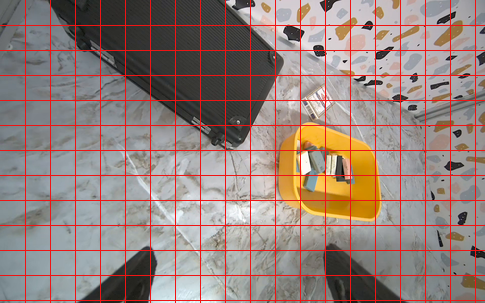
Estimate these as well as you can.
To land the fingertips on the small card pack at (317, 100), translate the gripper 192 millimetres to the right, 15 millimetres up and 373 millimetres forward.
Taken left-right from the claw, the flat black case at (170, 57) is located 101 millimetres to the left.
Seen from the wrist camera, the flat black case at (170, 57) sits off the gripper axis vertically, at 97 millimetres up.
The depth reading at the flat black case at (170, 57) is 249 millimetres.
